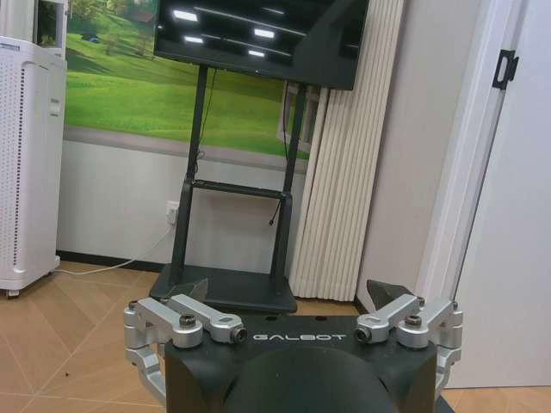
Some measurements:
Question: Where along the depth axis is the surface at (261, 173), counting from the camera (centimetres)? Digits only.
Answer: 191.5

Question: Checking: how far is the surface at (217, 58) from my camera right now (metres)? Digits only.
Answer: 1.557

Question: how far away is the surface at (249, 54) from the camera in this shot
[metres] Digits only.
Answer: 1.567

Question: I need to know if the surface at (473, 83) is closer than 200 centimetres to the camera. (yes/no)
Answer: Yes.

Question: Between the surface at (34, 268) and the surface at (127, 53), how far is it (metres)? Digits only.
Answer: 1.157

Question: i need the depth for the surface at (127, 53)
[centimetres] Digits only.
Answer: 176.3

